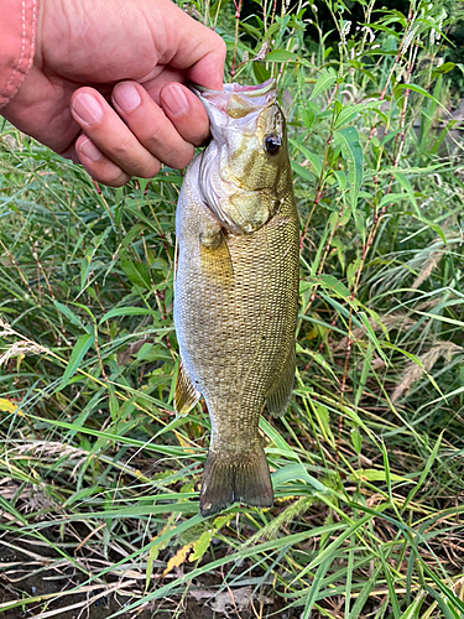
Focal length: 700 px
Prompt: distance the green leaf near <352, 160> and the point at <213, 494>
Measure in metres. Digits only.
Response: 0.321

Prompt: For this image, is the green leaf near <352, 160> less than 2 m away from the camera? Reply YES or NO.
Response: YES.

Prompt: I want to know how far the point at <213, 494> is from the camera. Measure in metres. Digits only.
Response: 0.620

